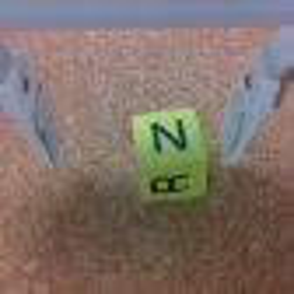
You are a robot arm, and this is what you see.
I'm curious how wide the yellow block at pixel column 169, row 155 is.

Approx. 1.3 inches

